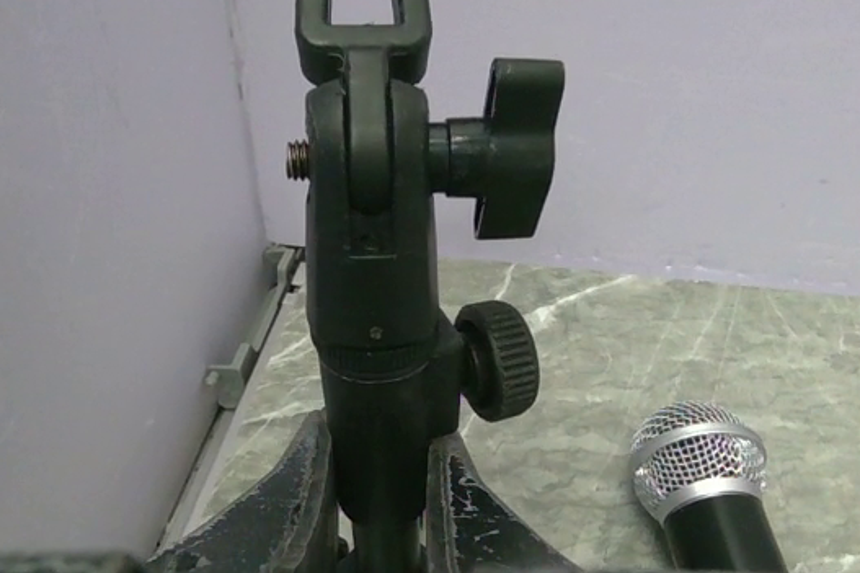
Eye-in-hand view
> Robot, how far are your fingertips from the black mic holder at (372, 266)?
about 4.8 cm
